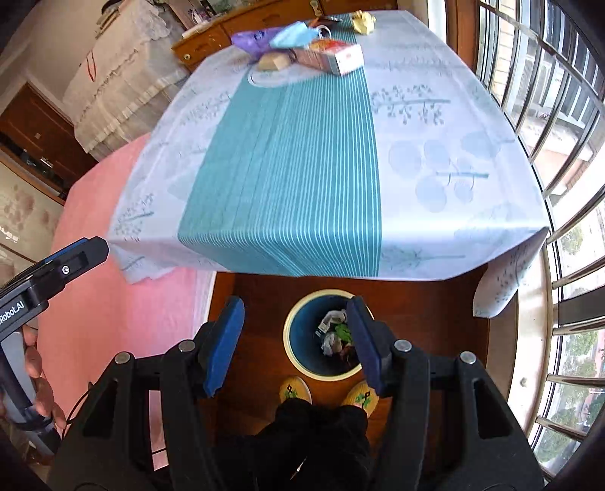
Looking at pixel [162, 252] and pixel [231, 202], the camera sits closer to pixel [231, 202].
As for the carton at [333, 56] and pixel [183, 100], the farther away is pixel [183, 100].
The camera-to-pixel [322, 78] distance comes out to 11 in.
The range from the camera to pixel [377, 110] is 9 in.
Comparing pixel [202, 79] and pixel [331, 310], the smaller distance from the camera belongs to pixel [202, 79].
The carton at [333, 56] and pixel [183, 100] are 15 in apart.
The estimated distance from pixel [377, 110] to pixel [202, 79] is 19 in.
